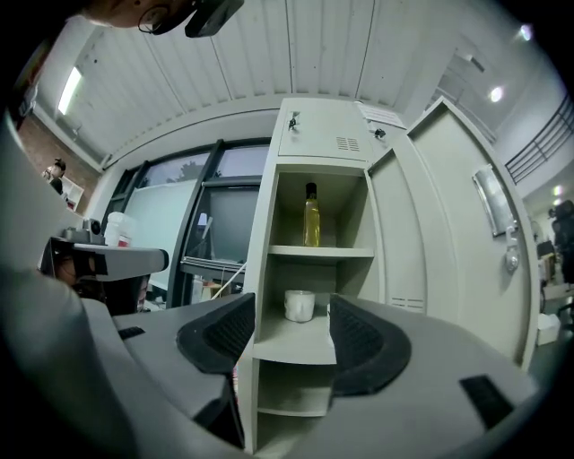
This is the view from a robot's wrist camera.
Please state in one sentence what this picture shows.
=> The picture shows a wide-angle view past a gripper's jaws towards an open metal locker holding a bottle and a cup.
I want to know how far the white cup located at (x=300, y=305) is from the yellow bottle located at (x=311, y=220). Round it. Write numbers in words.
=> ten inches
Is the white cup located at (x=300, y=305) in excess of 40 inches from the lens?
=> nope
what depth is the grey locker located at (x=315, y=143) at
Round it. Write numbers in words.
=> fifteen inches
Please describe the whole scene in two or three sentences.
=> A tall, pale grey metal locker stands open in an indoor room, with a yellow bottle on an upper shelf and a white cup on the shelf below it. The dark-tipped jaws of a gripper extend into the foreground. Dark-framed windows are visible to the left, and a pale ceiling with lights is overhead.
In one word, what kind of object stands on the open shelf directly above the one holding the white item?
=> Bottle
